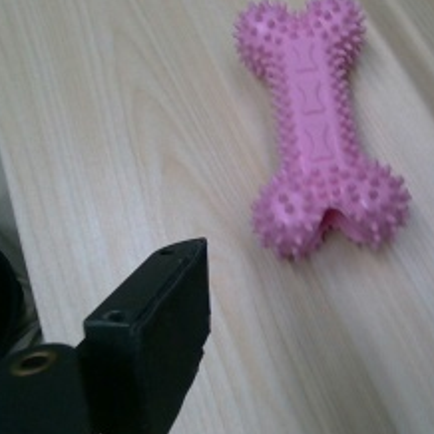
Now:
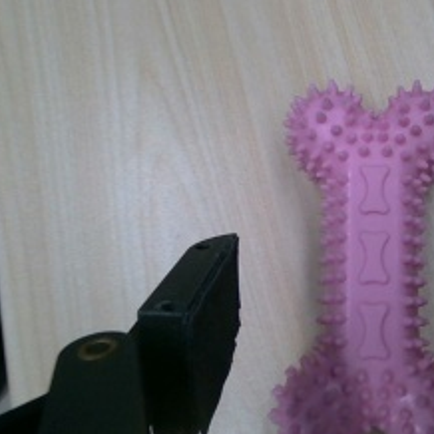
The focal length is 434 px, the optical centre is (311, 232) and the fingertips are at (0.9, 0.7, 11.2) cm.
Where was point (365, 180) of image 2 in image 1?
[296, 51]
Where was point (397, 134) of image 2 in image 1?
[314, 21]
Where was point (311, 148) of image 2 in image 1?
[254, 41]
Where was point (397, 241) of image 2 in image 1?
[327, 87]
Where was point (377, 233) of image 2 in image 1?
[311, 81]
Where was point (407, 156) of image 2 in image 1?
[324, 34]
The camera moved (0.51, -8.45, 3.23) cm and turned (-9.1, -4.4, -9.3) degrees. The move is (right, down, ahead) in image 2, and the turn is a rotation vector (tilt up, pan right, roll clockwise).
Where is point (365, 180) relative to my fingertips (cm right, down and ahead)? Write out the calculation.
Match in image 1: (296, 51)
Lens distortion: small
Corrected for the turn = (296, 51) rotated by (9.1, 4.4, 9.3) degrees = (367, -34)
Disparity in y = -34 - 180 = -214 px
Pixels from centre = -34 - 232 = -266 px
Depth = (focal length · move down - pixels from centre · move ahead) / disparity = (434 · (-8.45) - (-266) · 3.23) / (-214) = (-3667.3 - (-859.18)) / (-214) = -2808.12 / (-214) = 13.1 cm
Right of the camera = (x - centre x) · depth / focal length = (365 - 311) · 13.1 / 434 = 1.6 cm
Down from the camera = (y - centre y) · depth / focal length = (180 - 232) · 13.1 / 434 = -1.6 cm
From the fingertips = (right, down, depth) - fingertips = (1.6, -1.6, 13.1) - (0.9, 0.7, 11.2) = (0.7, -2.3, 1.9) cm
Between the fingers? no
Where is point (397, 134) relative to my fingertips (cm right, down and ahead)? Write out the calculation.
Match in image 1: (314, 21)
Lens distortion: small
Corrected for the turn = (314, 21) rotated by (9.1, 4.4, 9.3) degrees = (393, -67)
Disparity in y = -67 - 134 = -201 px
Pixels from centre = -67 - 232 = -299 px
Depth = (focal length · move down - pixels from centre · move ahead) / disparity = (434 · (-8.45) - (-299) · 3.23) / (-201) = (-3667.3 - (-965.77)) / (-201) = -2701.53 / (-201) = 13.4 cm
Right of the camera = (x - centre x) · depth / focal length = (397 - 311) · 13.4 / 434 = 2.7 cm
Down from the camera = (y - centre y) · depth / focal length = (134 - 232) · 13.4 / 434 = -3.0 cm
From the fingertips = (right, down, depth) - fingertips = (2.7, -3.0, 13.4) - (0.9, 0.7, 11.2) = (1.8, -3.7, 2.2) cm
Between the fingers? no
